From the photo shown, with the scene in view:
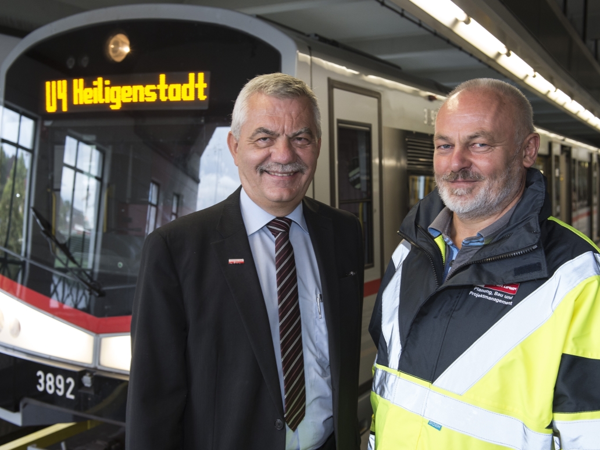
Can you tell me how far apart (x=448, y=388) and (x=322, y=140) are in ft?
5.58

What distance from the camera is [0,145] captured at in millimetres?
3329

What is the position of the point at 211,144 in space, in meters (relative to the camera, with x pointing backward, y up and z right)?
(-2.84, 0.41, -0.45)

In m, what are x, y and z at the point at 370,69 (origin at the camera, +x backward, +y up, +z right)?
(-3.59, 1.00, 0.45)

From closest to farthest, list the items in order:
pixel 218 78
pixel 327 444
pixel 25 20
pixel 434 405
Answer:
pixel 434 405 → pixel 327 444 → pixel 218 78 → pixel 25 20

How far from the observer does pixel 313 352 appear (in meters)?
1.89

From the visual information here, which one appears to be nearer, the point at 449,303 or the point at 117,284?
the point at 449,303

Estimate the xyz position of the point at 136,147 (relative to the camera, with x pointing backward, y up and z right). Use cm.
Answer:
(-298, 41, -86)

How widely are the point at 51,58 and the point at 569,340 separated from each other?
2945 mm

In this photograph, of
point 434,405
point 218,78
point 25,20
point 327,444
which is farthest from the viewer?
point 25,20

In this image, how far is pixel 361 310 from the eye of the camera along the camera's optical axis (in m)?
2.11

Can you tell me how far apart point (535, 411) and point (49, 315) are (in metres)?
2.57

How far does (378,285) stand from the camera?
3634mm

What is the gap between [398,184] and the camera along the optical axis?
397 centimetres

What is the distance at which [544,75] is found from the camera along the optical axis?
4.99 metres

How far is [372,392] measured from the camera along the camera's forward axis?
185cm

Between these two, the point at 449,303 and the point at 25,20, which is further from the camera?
the point at 25,20

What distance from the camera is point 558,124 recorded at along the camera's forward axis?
1646 centimetres

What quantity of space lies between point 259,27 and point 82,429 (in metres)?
2.99

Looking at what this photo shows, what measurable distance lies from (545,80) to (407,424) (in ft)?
14.6

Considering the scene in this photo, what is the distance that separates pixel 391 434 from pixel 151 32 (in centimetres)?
227

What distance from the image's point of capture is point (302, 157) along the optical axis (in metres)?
1.88

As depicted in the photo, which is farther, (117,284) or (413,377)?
(117,284)
